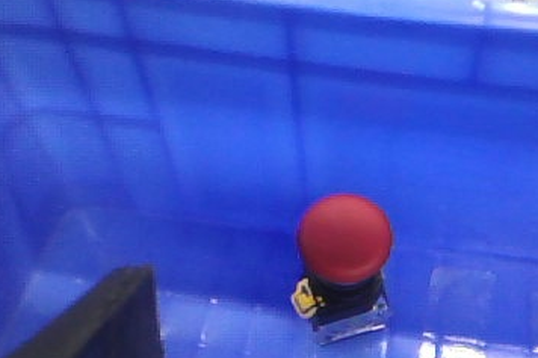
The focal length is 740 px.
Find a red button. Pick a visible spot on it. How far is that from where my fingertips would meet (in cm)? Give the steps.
Where the fingertips would meet: pixel (363, 311), depth ~ 11.7 cm
Red button: pixel (345, 237), depth ~ 29.1 cm
Ahead = object depth - fingertip depth = 29.1 - 11.7 = 17.4 cm
Right of the fingertips ~ -0.6 cm
Down from the fingertips ~ 1.8 cm
Total distance = sqrt(ahead**2 + right**2 + down**2) = sqrt(17.4**2 + (-0.6)**2 + 1.8**2) = 17.5 cm
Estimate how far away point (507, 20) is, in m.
0.250
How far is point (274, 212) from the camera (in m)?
0.362
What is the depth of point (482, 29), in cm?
25.1
